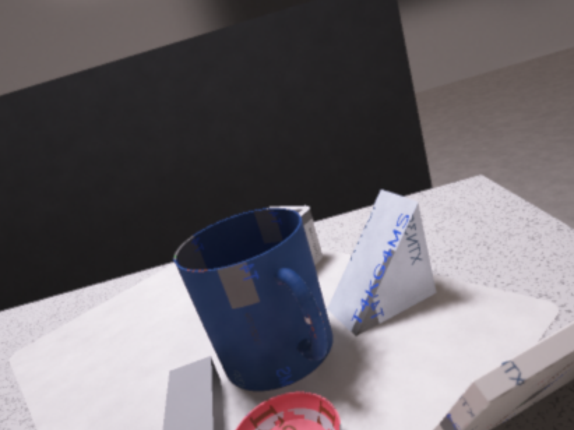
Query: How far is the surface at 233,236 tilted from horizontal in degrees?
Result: 89
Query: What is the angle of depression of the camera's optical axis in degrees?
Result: 20
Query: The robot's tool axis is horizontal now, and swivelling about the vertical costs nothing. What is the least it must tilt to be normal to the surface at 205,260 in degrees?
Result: 1
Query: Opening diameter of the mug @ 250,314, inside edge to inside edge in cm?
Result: 9
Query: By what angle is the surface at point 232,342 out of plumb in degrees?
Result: 2
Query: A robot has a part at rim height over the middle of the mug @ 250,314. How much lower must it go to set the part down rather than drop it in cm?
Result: 9
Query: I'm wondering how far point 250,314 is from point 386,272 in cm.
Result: 11
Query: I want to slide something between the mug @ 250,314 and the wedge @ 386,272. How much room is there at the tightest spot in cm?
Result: 1
